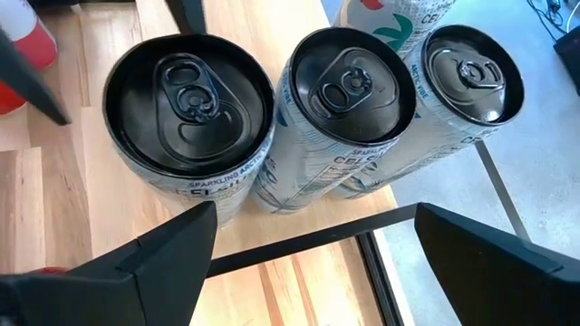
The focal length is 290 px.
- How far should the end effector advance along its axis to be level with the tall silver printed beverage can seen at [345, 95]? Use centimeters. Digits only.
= 1.8
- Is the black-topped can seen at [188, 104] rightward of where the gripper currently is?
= no
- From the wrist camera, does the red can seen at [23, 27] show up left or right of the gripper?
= left
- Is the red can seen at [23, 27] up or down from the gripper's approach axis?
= up
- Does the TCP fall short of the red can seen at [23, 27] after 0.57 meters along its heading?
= no
